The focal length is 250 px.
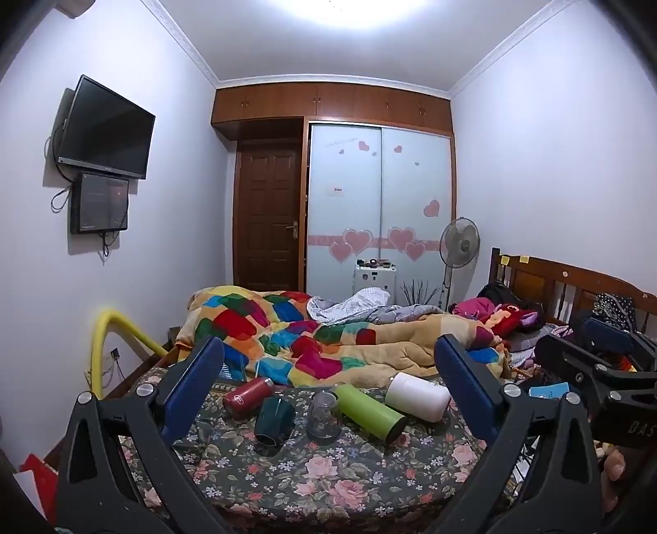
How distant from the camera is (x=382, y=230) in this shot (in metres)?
2.372

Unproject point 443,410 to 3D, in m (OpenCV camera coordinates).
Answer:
(0.229, 0.292, 0.406)

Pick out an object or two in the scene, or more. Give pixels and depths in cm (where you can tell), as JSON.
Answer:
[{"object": "floral mattress", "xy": [329, 473], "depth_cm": 32.4}, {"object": "patchwork quilt", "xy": [329, 329], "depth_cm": 106.8}, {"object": "small clear glass", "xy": [323, 417]}]

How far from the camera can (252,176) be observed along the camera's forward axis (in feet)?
9.328

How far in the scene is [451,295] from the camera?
2.401 metres

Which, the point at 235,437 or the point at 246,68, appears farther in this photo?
the point at 246,68

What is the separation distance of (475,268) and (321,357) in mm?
1760

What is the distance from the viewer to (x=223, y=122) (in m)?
2.149

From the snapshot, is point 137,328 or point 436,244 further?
point 436,244

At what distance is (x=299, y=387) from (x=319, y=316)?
547 mm

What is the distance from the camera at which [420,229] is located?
2.367 metres

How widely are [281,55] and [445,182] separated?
2.029 metres

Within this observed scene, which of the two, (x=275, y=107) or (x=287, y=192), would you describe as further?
(x=287, y=192)

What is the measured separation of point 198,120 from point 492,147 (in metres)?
2.590

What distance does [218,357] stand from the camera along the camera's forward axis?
108 mm

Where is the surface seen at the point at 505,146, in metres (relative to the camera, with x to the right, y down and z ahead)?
(1.312, -0.875, 1.382)

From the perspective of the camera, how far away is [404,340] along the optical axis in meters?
0.918

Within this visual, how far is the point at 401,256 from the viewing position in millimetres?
2402
